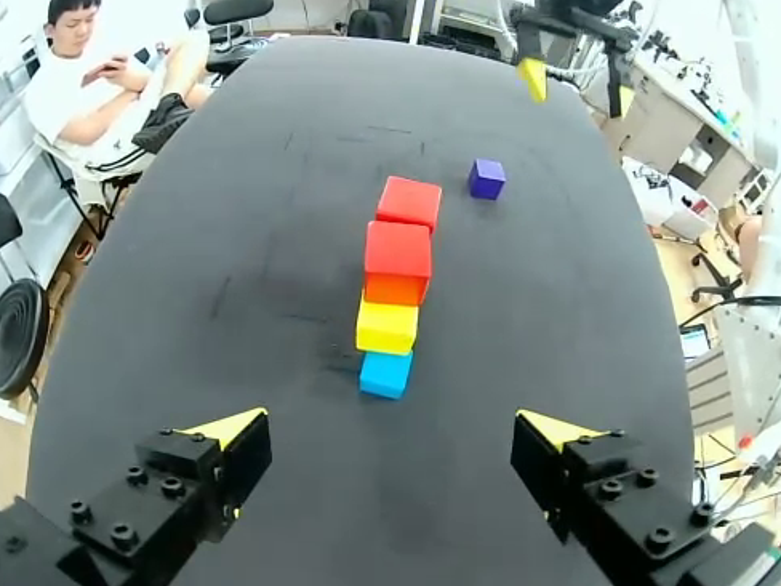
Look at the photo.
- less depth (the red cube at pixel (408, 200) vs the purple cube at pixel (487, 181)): The red cube
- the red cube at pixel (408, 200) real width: 30 mm
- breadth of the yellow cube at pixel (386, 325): 31 mm
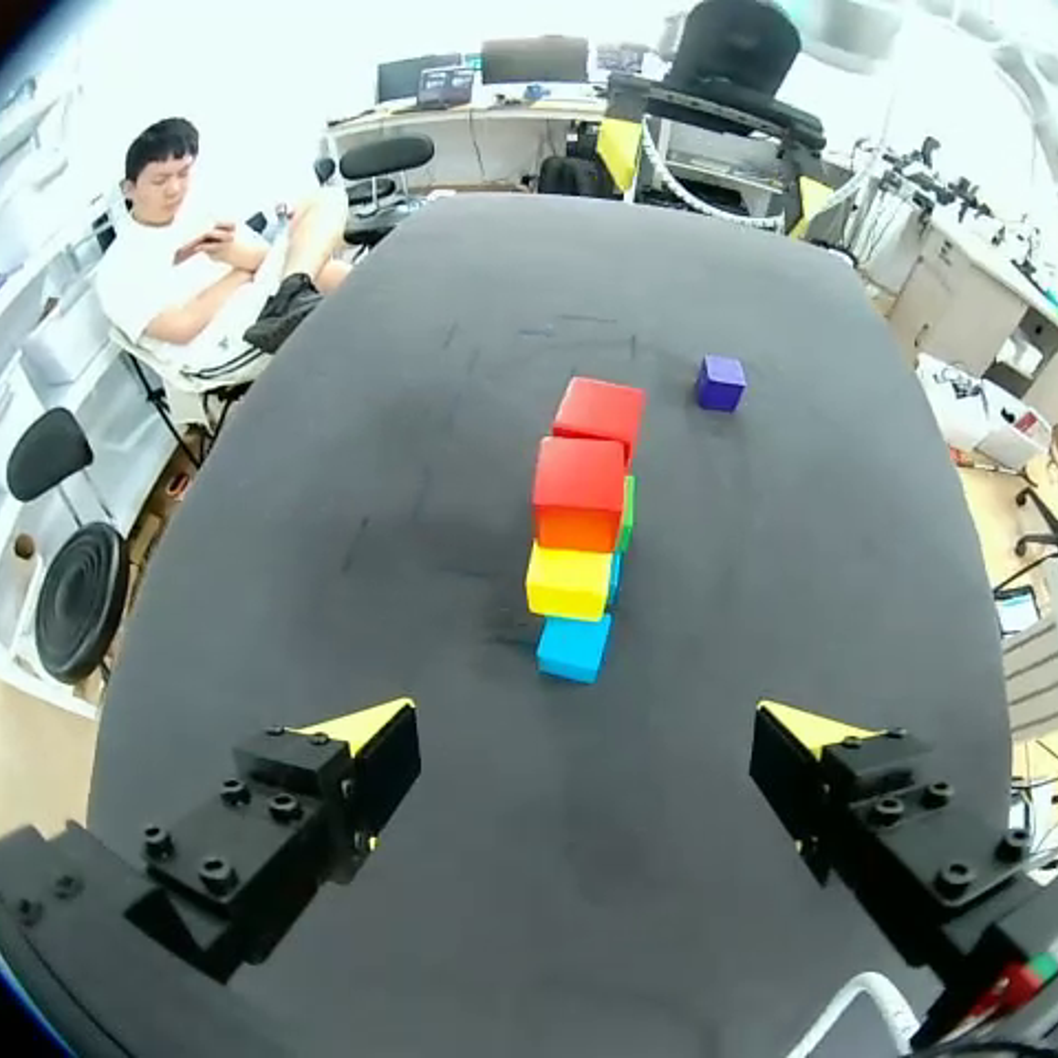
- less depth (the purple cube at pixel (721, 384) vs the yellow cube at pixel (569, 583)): The yellow cube
